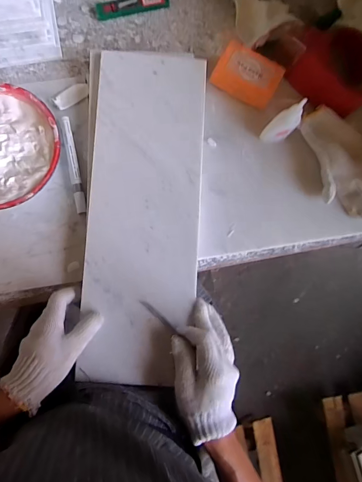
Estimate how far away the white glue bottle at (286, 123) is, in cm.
43.0
